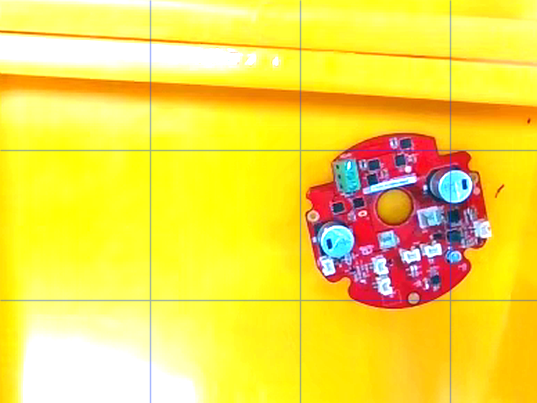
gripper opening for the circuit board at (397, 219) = 9.1 cm
